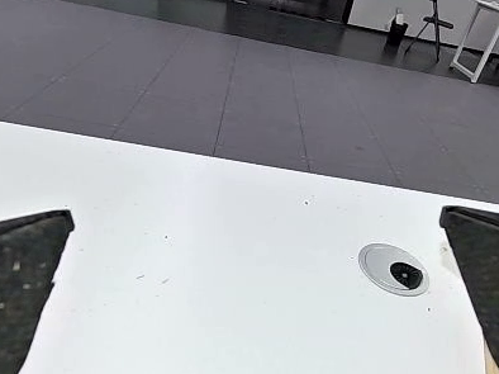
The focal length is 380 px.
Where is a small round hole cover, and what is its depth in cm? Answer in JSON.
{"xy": [391, 268], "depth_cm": 32.7}
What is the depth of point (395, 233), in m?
0.370
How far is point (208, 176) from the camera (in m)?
0.385
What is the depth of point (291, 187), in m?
0.401
